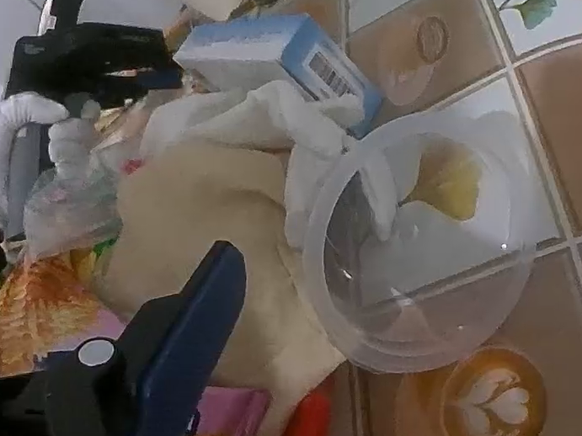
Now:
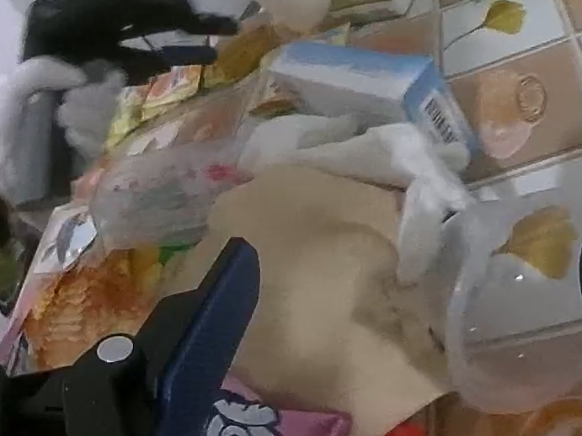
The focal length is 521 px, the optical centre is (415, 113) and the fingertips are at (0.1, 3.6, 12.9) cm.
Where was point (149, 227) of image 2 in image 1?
[82, 226]
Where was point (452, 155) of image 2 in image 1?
[340, 107]
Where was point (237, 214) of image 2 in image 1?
[140, 199]
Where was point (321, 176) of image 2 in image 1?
[210, 149]
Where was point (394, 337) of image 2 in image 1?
[292, 302]
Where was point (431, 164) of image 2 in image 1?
[311, 119]
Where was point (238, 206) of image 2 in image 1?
[140, 192]
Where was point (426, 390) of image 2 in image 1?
[330, 356]
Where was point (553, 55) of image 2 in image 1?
out of view
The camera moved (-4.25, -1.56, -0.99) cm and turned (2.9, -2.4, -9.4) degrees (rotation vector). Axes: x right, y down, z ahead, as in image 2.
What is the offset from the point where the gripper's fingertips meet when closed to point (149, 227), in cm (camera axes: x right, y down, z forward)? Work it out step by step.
Same point in image 1: (82, 226)
Lens distortion: too large to triangulate
Depth by eye ≈ 23.8 cm
Right of the camera ≈ -13.7 cm
Down from the camera ≈ 5.9 cm
From the fingertips = (right, down, depth) − fingertips = (-13.7, 5.9, 23.8) − (0.1, 3.6, 12.9) = (-13.8, 2.3, 10.9) cm
Is that point where the fingertips would close? no
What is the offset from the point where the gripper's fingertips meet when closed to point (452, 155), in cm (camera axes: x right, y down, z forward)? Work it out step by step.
Same point in image 1: (340, 107)
Lens distortion: small
Without the rotation = (340, 107) rotated by (-2.9, 2.4, 9.4) degrees = (362, 123)
Shift in x = 362 − 452 = -90 px
Pixels from centre = 362 − 415 = -53 px
Depth = (focal length × move right − pixels from centre × move ahead) / shift = (521 × (-4.25) − (-53) × (-0.99)) / (-90) = (-2214.25 − 52.47) / (-90) = -2266.72 / (-90) = 25.2 cm
Right of the camera = (x − centre x) × depth / focal length = (452 − 415) × 25.2 / 521 = 1.8 cm
Down from the camera = (y − centre y) × depth / focal length = (155 − 113) × 25.2 / 521 = 2.0 cm
From the fingertips = (right, down, depth) − fingertips = (1.8, 2.0, 25.2) − (0.1, 3.6, 12.9) = (1.7, -1.6, 12.3) cm
Is that point where the fingertips would close? no
